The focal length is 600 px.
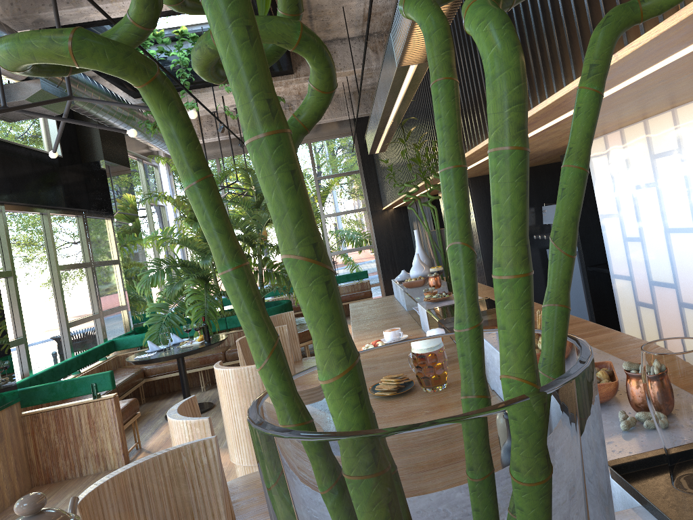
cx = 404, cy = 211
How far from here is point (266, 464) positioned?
0.99 feet

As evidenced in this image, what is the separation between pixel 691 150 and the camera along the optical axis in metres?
3.34

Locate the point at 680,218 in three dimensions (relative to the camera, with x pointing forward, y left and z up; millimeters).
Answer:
(3562, -1640, -38)

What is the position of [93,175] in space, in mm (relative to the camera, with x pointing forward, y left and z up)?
(8228, 4247, 496)

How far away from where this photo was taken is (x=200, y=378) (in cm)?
776

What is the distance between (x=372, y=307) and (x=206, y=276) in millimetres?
4734

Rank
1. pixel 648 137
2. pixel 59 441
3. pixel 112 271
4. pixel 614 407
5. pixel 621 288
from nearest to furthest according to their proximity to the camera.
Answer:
pixel 614 407
pixel 648 137
pixel 621 288
pixel 59 441
pixel 112 271

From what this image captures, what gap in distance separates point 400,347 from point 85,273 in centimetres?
874

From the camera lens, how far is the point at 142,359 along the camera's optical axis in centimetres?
634

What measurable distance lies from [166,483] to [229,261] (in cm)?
172

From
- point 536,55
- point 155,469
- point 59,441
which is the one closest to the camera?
point 155,469

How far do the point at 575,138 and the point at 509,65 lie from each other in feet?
0.44

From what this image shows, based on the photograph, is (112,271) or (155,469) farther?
(112,271)

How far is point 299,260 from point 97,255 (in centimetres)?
895

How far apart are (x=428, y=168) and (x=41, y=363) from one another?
5.11m

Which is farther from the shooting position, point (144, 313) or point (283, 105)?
point (283, 105)

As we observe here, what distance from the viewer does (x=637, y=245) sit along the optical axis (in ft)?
13.6

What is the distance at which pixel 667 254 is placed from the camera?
3.78m

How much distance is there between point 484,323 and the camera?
243 centimetres

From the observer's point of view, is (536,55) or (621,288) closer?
(536,55)

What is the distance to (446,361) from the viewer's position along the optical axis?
0.45 m

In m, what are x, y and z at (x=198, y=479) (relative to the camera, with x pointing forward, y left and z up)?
(1.82, 0.62, -0.81)

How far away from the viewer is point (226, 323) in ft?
27.0
